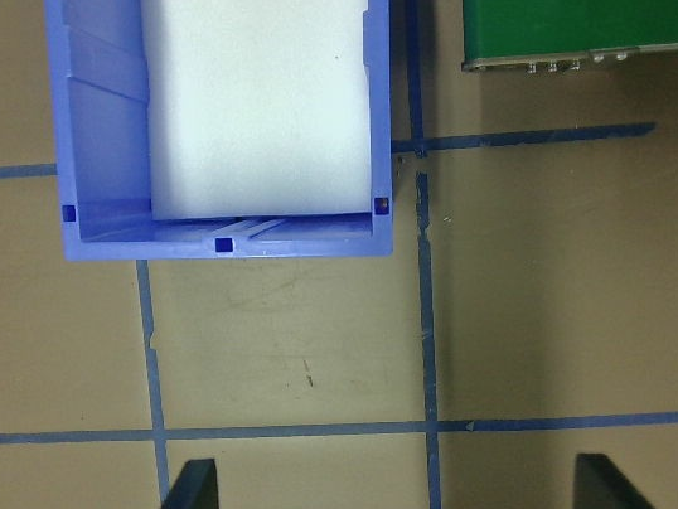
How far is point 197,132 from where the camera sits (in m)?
0.455

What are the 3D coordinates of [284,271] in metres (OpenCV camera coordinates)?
(-0.047, 0.015, 0.499)

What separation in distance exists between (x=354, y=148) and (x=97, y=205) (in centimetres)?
18.8

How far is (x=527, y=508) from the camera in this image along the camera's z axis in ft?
1.664

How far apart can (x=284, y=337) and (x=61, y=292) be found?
0.202 m

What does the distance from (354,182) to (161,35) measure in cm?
18.5

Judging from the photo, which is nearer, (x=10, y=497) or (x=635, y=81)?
(x=635, y=81)

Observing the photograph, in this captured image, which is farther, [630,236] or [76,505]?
[76,505]

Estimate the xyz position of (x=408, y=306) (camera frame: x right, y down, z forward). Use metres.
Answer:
(0.059, 0.044, 0.493)

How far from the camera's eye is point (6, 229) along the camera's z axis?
20.31 inches

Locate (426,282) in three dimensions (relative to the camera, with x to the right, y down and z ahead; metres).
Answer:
(0.074, 0.024, 0.489)

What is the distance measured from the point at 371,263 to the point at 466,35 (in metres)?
0.192

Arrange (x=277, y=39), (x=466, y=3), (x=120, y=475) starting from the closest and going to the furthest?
(x=466, y=3) < (x=277, y=39) < (x=120, y=475)

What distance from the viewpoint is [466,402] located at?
50.0cm

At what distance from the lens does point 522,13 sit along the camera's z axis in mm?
389

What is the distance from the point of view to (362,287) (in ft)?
1.622

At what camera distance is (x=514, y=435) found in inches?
19.66

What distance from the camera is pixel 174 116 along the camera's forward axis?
455 mm

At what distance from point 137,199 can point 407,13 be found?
25.5cm

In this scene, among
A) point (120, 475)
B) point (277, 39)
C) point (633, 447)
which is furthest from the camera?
point (120, 475)

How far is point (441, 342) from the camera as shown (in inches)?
19.48

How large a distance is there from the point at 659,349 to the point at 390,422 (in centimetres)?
23.4

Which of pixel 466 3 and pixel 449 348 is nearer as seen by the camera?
pixel 466 3
